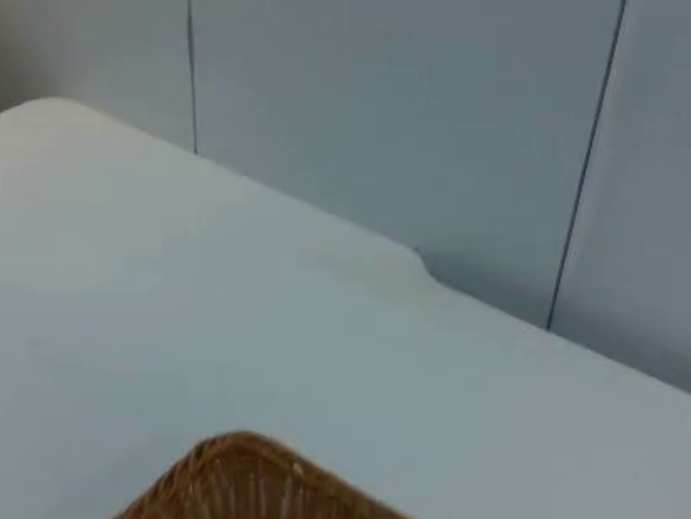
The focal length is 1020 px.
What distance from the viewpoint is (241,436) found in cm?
61.3

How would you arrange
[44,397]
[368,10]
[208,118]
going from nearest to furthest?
[44,397], [368,10], [208,118]

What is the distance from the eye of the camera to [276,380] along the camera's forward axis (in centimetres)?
75.6

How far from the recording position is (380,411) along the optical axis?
2.411 feet

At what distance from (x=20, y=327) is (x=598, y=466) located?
1.464 ft

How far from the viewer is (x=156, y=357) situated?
2.534 feet

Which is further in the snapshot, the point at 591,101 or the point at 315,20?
the point at 315,20

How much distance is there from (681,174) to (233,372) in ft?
1.15

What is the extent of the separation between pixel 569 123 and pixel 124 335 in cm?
37.3

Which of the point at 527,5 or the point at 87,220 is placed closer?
the point at 527,5

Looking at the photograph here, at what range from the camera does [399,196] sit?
0.90 meters

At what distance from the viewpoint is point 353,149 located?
2.984 feet

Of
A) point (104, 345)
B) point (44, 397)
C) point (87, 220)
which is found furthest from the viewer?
point (87, 220)

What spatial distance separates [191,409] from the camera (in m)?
0.72

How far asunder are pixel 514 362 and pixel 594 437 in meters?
0.09

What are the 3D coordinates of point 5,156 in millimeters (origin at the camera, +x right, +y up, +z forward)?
(-340, 103, 1021)

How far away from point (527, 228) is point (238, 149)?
31.0 centimetres

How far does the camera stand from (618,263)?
0.80 meters

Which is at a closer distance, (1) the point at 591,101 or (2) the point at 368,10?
(1) the point at 591,101

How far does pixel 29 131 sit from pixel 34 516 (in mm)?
544

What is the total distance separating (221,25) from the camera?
0.94 m

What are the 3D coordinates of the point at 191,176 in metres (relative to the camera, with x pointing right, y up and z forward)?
(-0.152, 0.082, 1.008)

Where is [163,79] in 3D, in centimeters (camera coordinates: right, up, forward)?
(-18.0, 17.7, 101.6)
